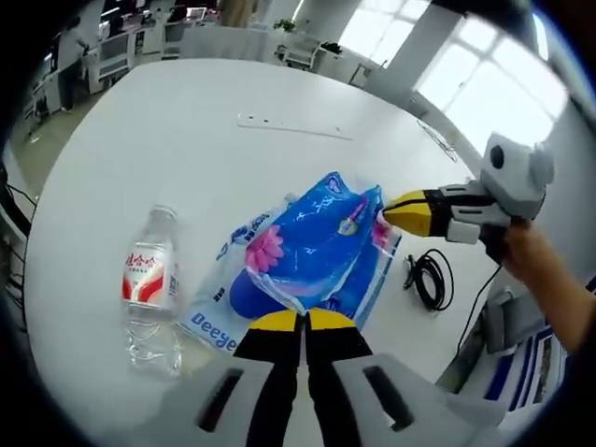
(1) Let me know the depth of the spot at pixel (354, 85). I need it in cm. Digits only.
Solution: 243.4
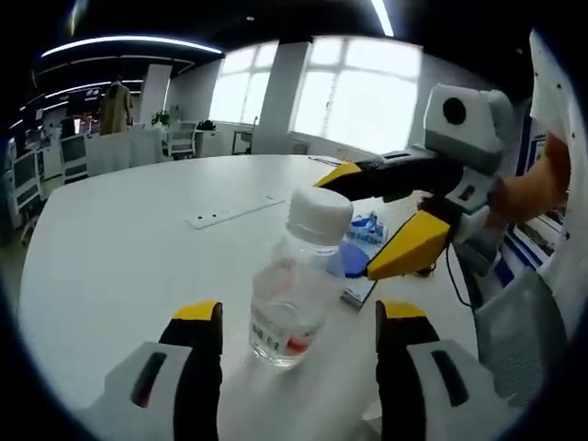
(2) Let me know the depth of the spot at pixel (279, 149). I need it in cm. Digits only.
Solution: 295.0
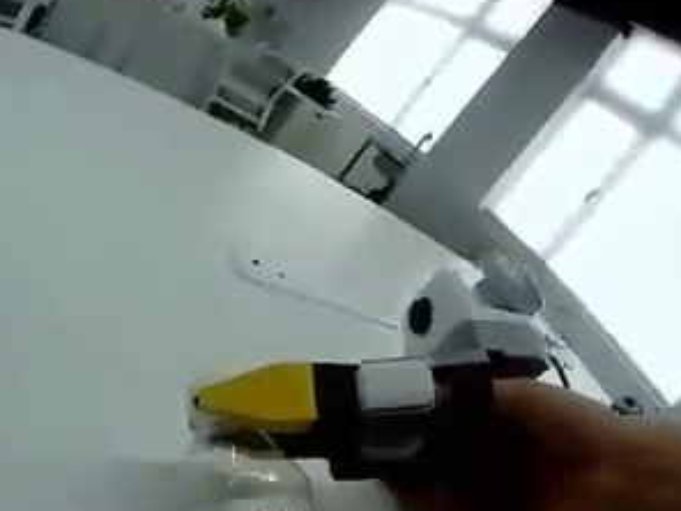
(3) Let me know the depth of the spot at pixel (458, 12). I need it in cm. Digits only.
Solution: 374.1
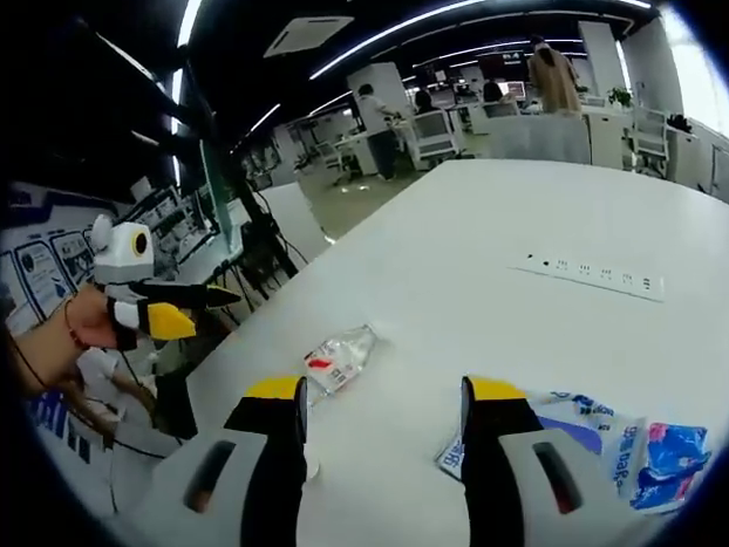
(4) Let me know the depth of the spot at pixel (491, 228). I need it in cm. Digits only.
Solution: 45.7
